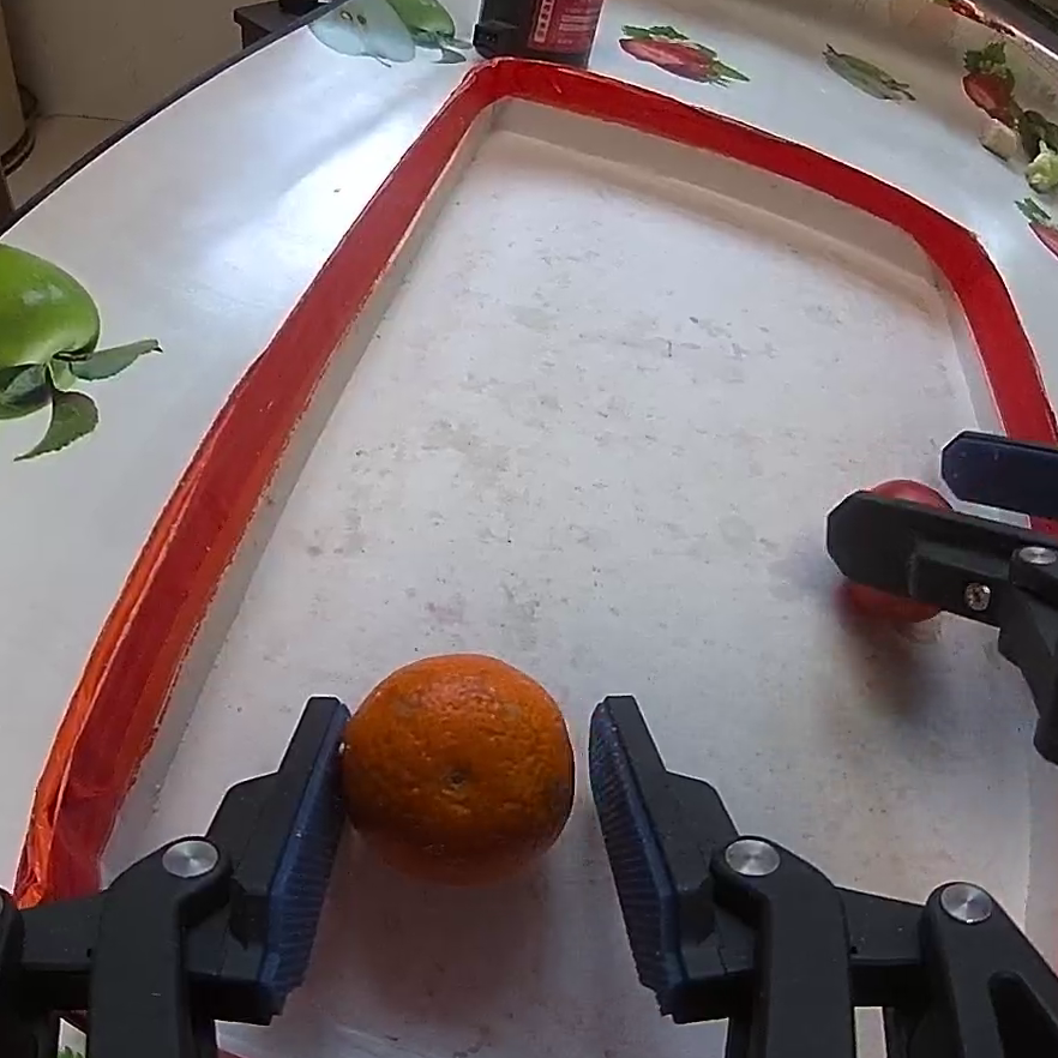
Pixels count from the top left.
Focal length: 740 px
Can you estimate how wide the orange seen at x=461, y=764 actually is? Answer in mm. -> 34 millimetres
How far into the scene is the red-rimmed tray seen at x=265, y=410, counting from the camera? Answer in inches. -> 5.5 inches
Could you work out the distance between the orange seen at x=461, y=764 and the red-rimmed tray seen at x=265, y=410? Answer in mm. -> 79 millimetres
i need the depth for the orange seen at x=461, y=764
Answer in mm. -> 98 millimetres
